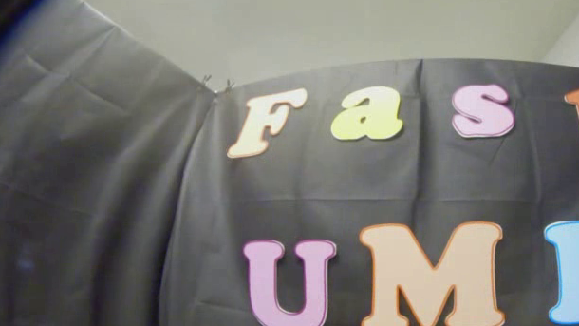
From the lens, pixel (259, 97) is about 1.263 meters away.
From pixel (448, 16) to pixel (575, 322) it is 2.080 meters.
Of pixel (575, 322) and pixel (550, 202), the one farther from the camera is pixel (550, 202).
Straight-line distance, pixel (550, 202) to pixel (548, 289): 0.269 meters.
